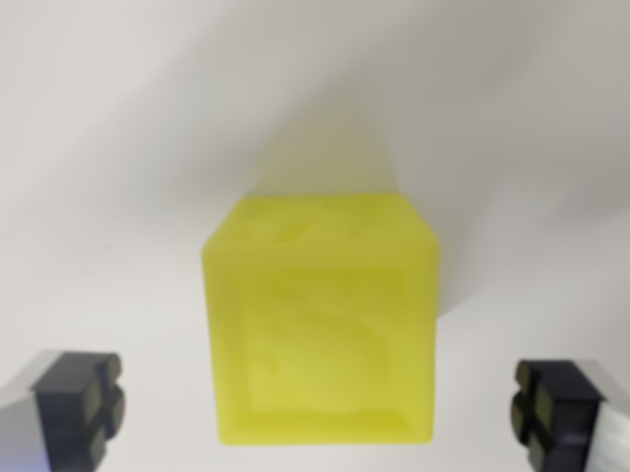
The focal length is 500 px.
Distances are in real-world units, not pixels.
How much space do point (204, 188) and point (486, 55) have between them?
97 mm

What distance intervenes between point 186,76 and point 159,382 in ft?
0.356

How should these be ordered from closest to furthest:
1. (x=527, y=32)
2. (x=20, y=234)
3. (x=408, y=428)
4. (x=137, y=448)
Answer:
(x=408, y=428) → (x=527, y=32) → (x=20, y=234) → (x=137, y=448)

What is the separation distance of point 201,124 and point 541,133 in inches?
4.19

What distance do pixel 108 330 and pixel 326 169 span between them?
9.6 centimetres

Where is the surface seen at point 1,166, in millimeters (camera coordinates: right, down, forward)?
(-104, -23, 162)

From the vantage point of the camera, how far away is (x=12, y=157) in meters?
0.161

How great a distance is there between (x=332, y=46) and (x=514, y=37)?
5.4 cm

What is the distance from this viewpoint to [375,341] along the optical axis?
11.7 centimetres

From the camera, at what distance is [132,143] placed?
15.9 centimetres

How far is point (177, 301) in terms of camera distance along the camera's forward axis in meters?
0.174

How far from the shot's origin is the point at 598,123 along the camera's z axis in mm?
155

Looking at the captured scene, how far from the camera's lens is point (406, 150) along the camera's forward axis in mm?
158

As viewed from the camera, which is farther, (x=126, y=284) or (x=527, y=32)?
(x=126, y=284)

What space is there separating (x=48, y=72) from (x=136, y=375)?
10.6 cm

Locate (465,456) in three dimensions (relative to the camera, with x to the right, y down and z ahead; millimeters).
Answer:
(54, 83, 191)

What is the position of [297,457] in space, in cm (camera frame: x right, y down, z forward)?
(-1.0, 8.4, 19.1)

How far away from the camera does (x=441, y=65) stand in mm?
151

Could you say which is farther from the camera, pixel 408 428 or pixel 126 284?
pixel 126 284

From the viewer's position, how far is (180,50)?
0.495ft

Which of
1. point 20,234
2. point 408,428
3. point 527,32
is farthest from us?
point 20,234

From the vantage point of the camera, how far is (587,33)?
0.485 feet

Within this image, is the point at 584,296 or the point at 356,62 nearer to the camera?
the point at 356,62
